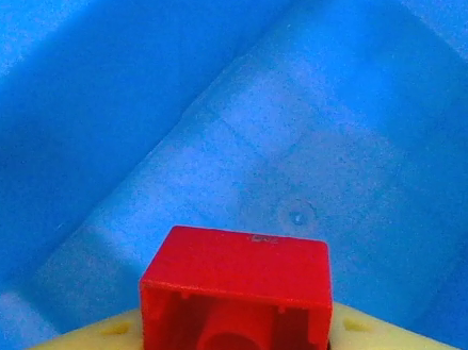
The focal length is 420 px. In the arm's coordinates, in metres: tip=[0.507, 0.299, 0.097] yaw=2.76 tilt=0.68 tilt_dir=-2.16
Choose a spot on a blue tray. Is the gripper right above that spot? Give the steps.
Blue tray: at (391, 105)
Going straight down, the gripper lands at: (233, 328)
Offset right in the image ≈ 0.082 m
Offset up in the image ≈ 0.079 m
Image right, in the arm's axes = (cos(yaw), sin(yaw)) = (cos(2.76), sin(2.76)) = (-0.928, 0.372)
Image up, in the arm's axes = (-sin(yaw), cos(yaw)) = (-0.372, -0.928)
Move = offset right · image right + offset up · image up = 0.082 · (-0.928, 0.372) + 0.079 · (-0.372, -0.928) = (-0.105, -0.043) m
New position = tip + move = (0.507, 0.299) + (-0.105, -0.043) = (0.402, 0.256) m
Distance to move = √((-0.105)² + (-0.043)²) = 0.113 m
Lined up (within 0.02 m)? 0.113 ≥ 0.02, so no
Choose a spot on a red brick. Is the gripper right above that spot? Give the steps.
Red brick: at (237, 307)
Going straight down, the gripper lands at: (233, 328)
Offset right in the image ≈ -0.004 m
Offset up in the image ≈ 0.006 m
Image right, in the arm's axes = (cos(yaw), sin(yaw)) = (cos(2.76), sin(2.76)) = (-0.928, 0.372)
Image up, in the arm's axes = (-sin(yaw), cos(yaw)) = (-0.372, -0.928)
Move = offset right · image right + offset up · image up = -0.004 · (-0.928, 0.372) + 0.006 · (-0.372, -0.928) = (0.001, -0.007) m
New position = tip + move = (0.507, 0.299) + (0.001, -0.007) = (0.508, 0.292) m
Distance to move = √(0.001² + (-0.007)²) = 0.007 m
Lined up (within 0.02 m)? 0.007 < 0.02, so yes
